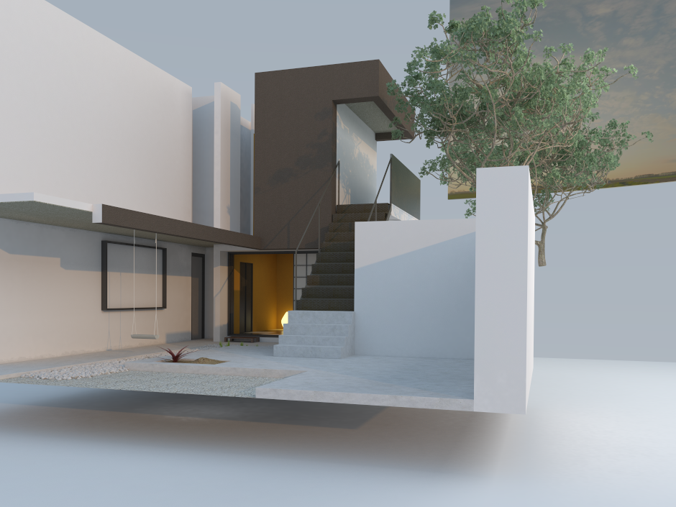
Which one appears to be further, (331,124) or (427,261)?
(331,124)

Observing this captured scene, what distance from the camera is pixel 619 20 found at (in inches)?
870

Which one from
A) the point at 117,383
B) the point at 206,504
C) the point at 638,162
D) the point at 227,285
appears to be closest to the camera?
the point at 206,504

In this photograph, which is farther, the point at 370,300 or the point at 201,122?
the point at 201,122

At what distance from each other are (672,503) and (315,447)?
12.0 ft

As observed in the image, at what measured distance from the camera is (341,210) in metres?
13.4

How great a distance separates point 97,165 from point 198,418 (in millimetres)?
5425

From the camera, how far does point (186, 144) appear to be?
14640mm

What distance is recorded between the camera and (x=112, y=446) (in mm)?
7151

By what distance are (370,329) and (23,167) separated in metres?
6.04

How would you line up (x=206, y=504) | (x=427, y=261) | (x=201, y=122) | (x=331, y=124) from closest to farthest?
(x=206, y=504) < (x=427, y=261) < (x=331, y=124) < (x=201, y=122)

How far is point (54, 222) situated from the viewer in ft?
33.4

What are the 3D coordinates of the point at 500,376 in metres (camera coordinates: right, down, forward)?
(1.56, 1.18, 6.01)

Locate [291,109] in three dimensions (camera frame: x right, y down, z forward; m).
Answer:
(-0.97, -3.00, 13.62)

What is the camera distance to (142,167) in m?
13.0

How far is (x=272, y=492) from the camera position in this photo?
5.49 metres

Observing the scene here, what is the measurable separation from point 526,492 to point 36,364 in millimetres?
7254

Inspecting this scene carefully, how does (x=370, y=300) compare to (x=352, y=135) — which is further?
(x=352, y=135)

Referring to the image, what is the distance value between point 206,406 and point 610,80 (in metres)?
18.7

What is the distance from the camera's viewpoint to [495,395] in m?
6.01

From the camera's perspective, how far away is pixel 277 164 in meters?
13.6

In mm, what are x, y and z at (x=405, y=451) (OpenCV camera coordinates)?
(761, 2234, 7024)

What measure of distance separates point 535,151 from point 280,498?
8879 millimetres
